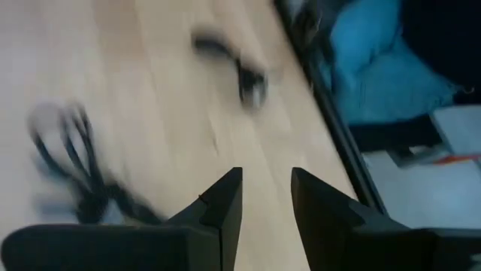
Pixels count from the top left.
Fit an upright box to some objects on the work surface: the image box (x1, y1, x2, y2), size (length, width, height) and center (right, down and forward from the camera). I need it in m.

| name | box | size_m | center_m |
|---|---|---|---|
| black cable | [192, 33, 268, 108] | [0.124, 0.040, 0.029] | [-0.010, -0.084, 0.288] |

